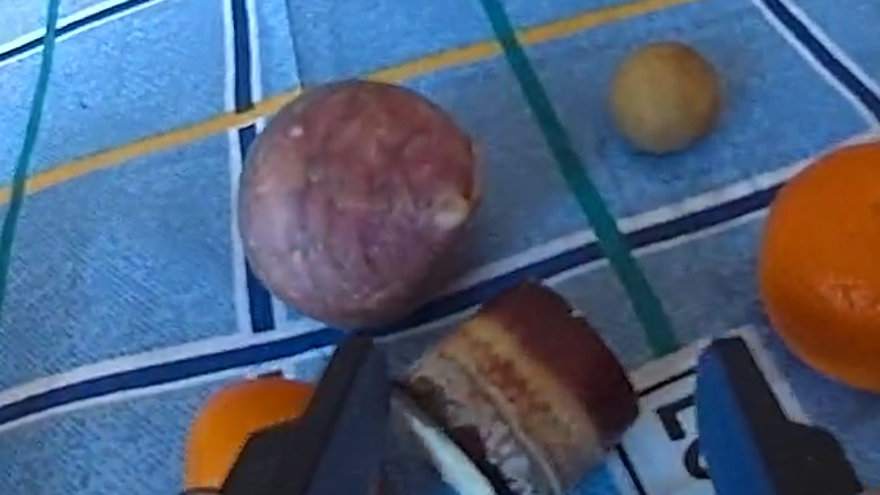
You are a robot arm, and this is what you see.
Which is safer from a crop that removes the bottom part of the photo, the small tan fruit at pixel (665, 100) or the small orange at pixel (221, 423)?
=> The small tan fruit
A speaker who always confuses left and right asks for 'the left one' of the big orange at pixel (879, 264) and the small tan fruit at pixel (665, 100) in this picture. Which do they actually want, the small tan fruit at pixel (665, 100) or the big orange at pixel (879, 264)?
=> The big orange
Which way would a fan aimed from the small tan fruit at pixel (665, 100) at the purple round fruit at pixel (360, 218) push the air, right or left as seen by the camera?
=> Left
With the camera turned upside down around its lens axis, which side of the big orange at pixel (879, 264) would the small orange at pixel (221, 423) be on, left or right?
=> Right
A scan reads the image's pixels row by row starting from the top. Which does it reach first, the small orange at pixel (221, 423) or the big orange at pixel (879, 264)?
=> The big orange
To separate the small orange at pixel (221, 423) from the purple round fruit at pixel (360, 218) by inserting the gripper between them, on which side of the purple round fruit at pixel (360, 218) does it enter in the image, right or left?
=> Left
